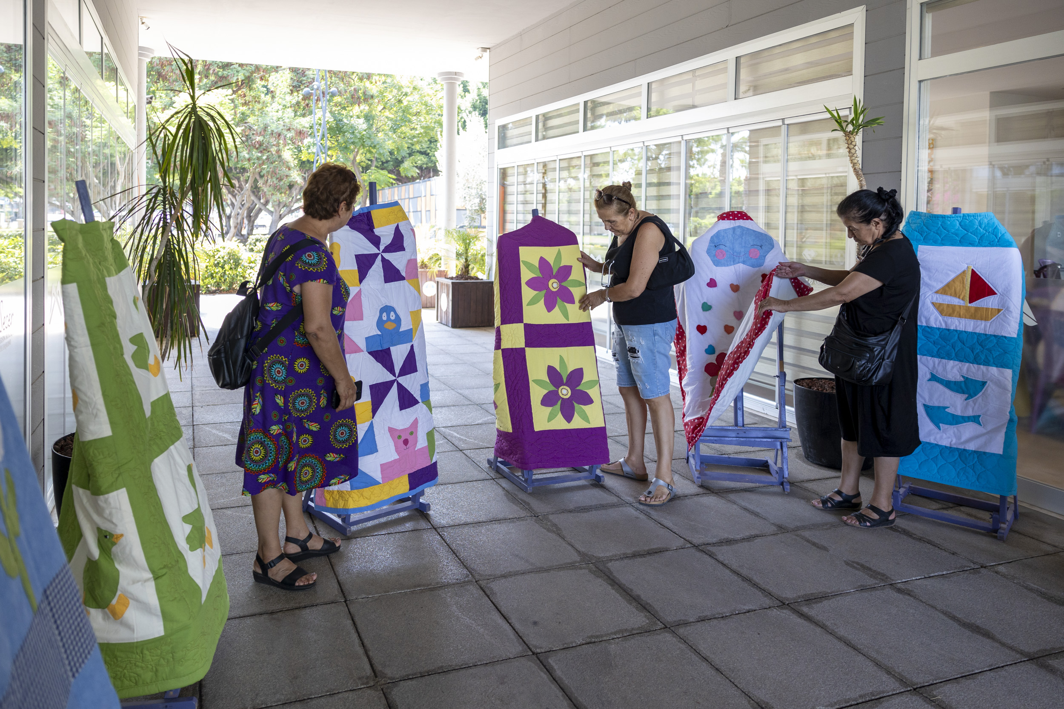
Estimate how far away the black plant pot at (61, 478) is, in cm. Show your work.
Endpoints: (73, 432), (58, 513)
True size ≈ 28.4 cm
Apparent size = √((73 − 58)² + (513 − 432)²) = 82 px
Focal length ≈ 800 px
Depth = focal length × true size / apparent size = 800 × 28.4 / 82 = 277.1 cm
